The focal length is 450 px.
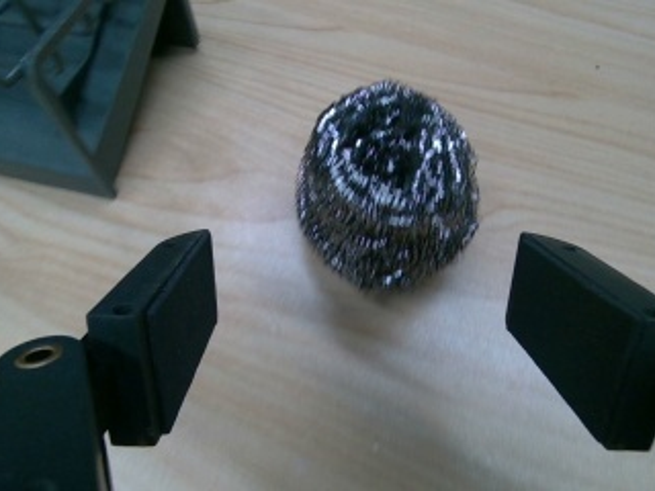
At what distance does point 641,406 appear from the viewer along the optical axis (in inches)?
2.82

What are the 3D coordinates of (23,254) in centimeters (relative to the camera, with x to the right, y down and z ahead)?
(-11.2, 0.3, 16.1)

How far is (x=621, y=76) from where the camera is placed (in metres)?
0.20

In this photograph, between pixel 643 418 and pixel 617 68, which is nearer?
pixel 643 418

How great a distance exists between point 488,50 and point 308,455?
0.622ft

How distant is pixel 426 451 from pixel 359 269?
0.184 ft

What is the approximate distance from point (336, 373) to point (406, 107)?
3.24 inches

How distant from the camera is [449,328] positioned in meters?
0.14

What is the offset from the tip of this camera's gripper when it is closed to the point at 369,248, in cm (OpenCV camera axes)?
(0.4, -0.8, 1.2)

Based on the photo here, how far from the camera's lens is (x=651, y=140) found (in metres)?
0.18

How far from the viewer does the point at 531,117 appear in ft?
0.61

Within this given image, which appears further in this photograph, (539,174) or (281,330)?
(539,174)

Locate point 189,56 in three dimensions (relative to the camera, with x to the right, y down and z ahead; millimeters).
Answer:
(-66, -90, 210)

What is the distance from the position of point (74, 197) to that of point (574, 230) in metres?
0.19

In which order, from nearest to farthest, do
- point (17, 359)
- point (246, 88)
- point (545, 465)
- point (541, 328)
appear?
point (17, 359)
point (541, 328)
point (545, 465)
point (246, 88)

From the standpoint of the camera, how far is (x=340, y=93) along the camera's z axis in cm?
19.6

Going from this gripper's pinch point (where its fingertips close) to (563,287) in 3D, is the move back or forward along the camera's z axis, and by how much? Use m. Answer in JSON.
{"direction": "back", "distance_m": 0.027}

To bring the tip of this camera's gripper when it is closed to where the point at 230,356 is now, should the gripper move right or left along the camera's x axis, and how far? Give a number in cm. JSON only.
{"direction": "left", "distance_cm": 3.9}

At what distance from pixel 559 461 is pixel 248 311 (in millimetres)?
103

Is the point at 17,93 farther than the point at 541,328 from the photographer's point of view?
Yes

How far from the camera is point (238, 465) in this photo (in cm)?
12.7

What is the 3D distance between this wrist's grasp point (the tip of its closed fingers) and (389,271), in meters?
0.02

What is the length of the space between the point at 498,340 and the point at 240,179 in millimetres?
110

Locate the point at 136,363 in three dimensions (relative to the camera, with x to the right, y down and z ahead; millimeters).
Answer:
(-30, 18, 68)

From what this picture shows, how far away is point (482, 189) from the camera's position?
170 millimetres

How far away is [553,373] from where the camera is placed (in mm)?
88

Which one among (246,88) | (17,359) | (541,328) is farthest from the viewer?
(246,88)
